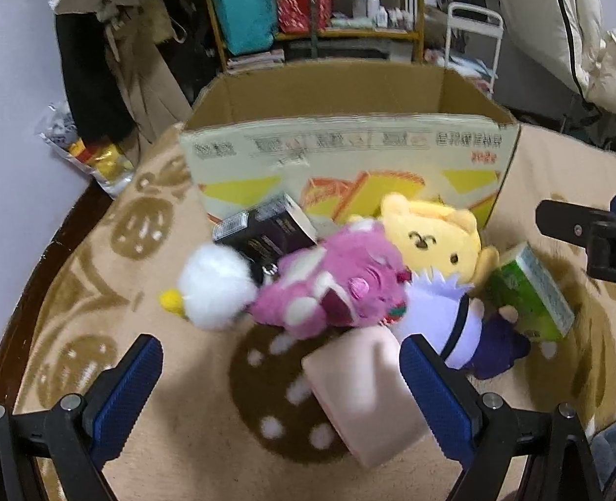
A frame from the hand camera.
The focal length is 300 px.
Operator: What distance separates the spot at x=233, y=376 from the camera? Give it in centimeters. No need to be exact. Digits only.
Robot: 19
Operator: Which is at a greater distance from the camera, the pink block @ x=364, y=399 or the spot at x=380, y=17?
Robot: spot at x=380, y=17
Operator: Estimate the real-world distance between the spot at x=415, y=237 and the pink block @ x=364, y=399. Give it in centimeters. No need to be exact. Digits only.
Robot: 10
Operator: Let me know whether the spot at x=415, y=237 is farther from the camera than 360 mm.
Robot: no
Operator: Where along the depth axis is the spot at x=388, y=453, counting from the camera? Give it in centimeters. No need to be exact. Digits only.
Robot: 13
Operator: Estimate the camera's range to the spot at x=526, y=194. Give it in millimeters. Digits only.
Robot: 291
